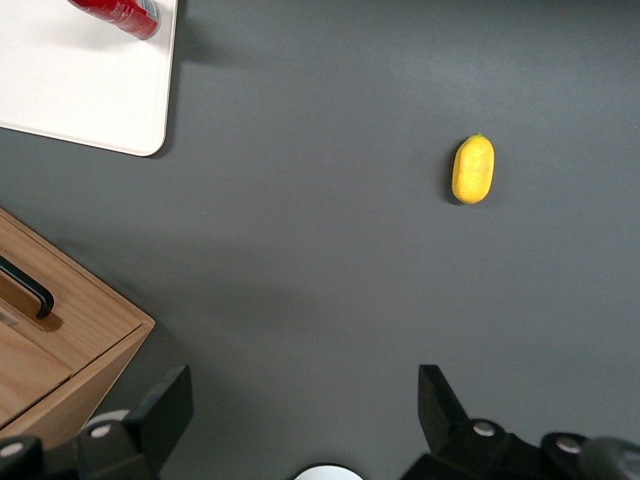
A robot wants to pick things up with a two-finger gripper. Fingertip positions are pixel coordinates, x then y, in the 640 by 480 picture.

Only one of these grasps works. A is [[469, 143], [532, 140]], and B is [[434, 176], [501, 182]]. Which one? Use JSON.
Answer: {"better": "B", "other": "finger_hits_object"}

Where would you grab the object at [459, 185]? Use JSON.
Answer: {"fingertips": [[444, 167], [494, 169]]}

